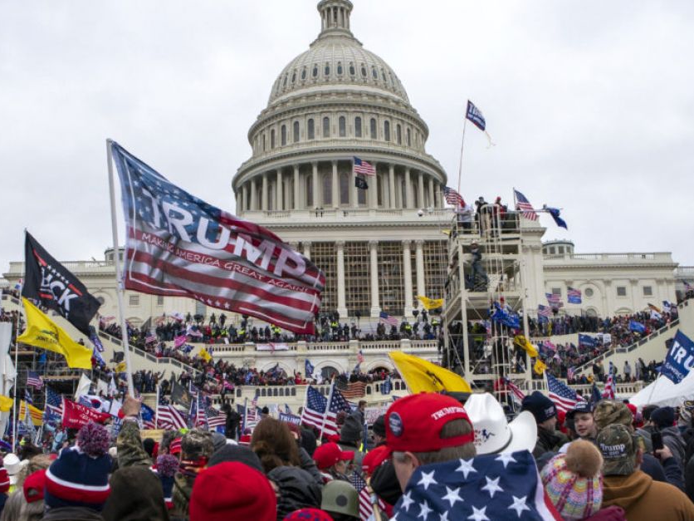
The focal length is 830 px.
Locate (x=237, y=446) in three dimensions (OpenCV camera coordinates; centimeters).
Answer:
(-69, 116, 521)

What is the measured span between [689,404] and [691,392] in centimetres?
353

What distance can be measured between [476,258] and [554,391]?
43.0 ft

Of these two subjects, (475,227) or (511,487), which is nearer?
(511,487)

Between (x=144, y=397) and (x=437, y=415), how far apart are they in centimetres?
3688

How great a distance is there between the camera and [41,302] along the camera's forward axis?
551 inches

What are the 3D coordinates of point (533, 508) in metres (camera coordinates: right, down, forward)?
(0.69, 0.92, 3.09)

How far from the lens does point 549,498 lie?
11.6 feet

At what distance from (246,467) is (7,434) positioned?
22706 millimetres

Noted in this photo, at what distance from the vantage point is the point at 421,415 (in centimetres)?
345

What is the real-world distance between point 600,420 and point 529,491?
299 centimetres

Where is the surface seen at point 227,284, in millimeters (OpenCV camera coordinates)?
(-1684, 338, 11733)

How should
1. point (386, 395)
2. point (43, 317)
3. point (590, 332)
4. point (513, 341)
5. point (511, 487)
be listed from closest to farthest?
1. point (511, 487)
2. point (43, 317)
3. point (513, 341)
4. point (386, 395)
5. point (590, 332)

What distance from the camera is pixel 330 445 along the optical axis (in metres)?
7.15

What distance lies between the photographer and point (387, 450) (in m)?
4.22

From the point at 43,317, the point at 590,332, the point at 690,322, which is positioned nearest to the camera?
the point at 43,317

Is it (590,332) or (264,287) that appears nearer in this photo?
(264,287)

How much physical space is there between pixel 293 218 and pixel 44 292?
59737 mm

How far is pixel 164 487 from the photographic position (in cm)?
634

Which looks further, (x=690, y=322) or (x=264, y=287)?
(x=690, y=322)

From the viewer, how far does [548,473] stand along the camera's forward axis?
4.03 meters

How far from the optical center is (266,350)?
4956 cm

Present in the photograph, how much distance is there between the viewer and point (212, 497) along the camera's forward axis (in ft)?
12.4
